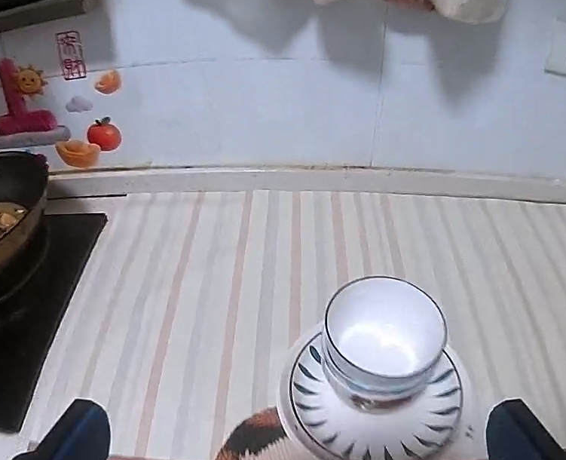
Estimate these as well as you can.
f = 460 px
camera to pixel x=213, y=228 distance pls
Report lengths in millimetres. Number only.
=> 726
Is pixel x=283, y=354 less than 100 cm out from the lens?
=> Yes.
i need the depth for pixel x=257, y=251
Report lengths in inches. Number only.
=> 26.9
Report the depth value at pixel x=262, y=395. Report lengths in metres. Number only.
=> 0.495
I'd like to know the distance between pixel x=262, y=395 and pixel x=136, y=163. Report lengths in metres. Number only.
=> 0.502
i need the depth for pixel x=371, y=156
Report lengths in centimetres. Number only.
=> 77.4
